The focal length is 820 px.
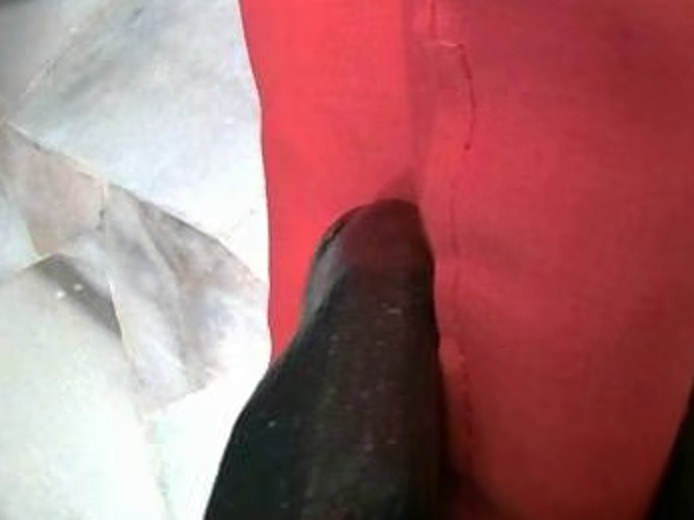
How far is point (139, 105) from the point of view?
709 millimetres

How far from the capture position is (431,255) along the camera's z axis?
0.225 ft

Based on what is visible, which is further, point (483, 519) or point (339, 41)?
point (339, 41)

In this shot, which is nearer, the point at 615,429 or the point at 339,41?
the point at 615,429

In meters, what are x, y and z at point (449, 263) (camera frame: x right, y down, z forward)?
(0.008, 0.000, 0.060)

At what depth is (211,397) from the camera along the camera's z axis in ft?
2.23

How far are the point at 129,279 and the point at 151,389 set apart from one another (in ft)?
0.30

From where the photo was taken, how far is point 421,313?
0.208ft

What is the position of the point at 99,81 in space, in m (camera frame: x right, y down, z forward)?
(-0.212, -0.156, 0.720)

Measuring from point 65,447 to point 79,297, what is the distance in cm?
11.9

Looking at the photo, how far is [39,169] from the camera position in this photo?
2.369 ft

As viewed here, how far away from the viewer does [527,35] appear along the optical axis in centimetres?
5.3

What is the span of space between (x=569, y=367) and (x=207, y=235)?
0.65 meters

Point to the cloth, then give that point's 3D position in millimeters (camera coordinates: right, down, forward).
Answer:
(563, 9), at (14, -17, 52)

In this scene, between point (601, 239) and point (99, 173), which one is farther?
point (99, 173)

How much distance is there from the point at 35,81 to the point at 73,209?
12.3 cm

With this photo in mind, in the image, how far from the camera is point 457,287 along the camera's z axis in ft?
0.20

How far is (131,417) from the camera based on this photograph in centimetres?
69.0
